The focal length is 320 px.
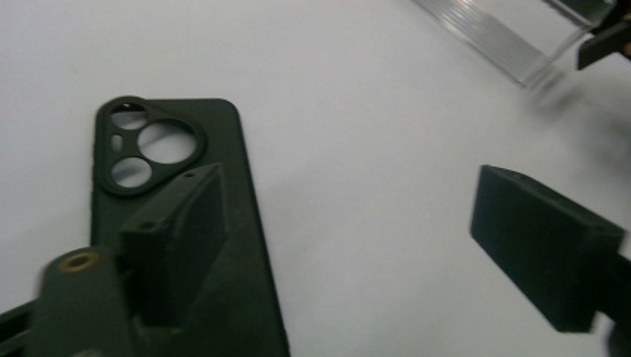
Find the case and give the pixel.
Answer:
[222, 185]

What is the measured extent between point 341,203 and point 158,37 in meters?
0.17

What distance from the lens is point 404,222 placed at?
20.5cm

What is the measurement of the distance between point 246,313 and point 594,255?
0.13 meters

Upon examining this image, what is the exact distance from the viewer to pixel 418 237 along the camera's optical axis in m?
0.20

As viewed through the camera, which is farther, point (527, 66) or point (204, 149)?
point (527, 66)

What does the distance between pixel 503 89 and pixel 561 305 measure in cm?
30.0

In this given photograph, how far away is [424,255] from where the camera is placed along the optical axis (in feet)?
0.65

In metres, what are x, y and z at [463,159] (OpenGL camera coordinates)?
(0.114, 0.015, -0.249)

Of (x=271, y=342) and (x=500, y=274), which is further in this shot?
(x=500, y=274)

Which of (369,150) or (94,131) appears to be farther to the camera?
(369,150)

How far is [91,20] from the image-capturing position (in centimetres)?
21.8

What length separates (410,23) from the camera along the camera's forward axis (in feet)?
1.08

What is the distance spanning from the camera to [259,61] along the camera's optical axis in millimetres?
242

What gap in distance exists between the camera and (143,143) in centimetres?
18.2

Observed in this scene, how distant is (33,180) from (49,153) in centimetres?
1.6

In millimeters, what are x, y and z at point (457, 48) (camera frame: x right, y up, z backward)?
(146, 134, -330)

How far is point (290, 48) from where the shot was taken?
0.26 meters
